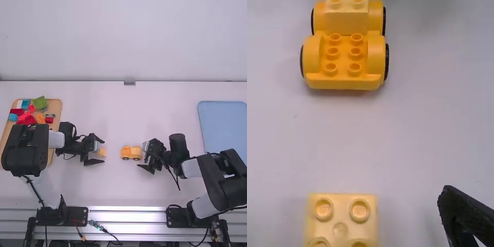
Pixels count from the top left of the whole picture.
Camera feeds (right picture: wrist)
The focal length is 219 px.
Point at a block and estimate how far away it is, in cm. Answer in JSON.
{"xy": [343, 228], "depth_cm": 9.6}
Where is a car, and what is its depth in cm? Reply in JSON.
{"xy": [345, 77], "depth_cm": 14.5}
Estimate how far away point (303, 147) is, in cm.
14.1
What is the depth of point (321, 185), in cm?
12.6
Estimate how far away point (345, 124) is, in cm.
14.9
